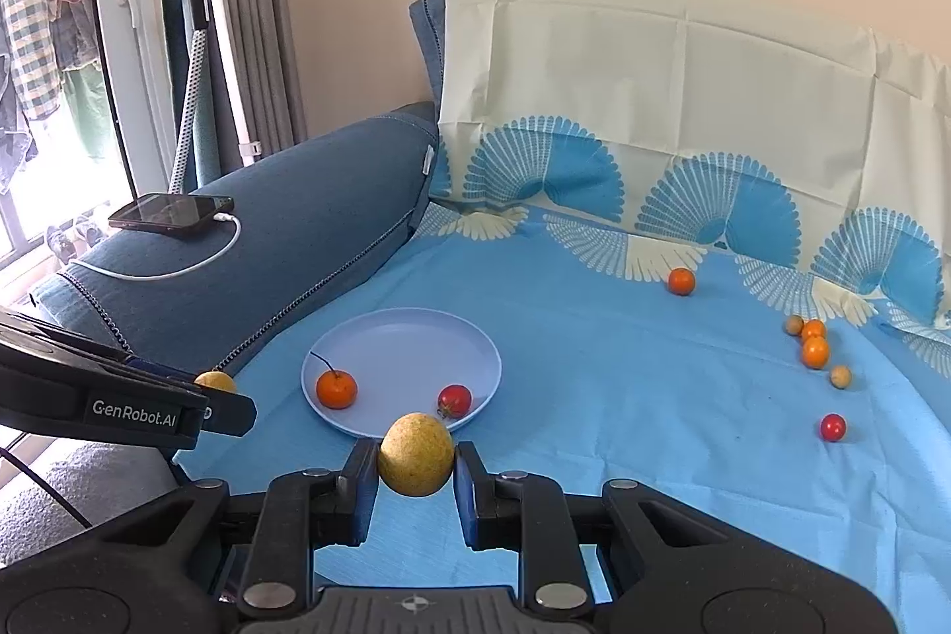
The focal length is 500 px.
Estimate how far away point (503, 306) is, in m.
0.608
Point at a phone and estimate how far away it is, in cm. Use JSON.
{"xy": [159, 213], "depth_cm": 48.7}
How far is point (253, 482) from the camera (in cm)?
40.4
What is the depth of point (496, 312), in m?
0.602
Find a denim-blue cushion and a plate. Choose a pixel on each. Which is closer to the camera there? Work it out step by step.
Denim-blue cushion: at (324, 210), depth ≈ 60.8 cm
Plate: at (402, 354), depth ≈ 53.1 cm
Comparison: 53.1 < 60.8
Closer: plate
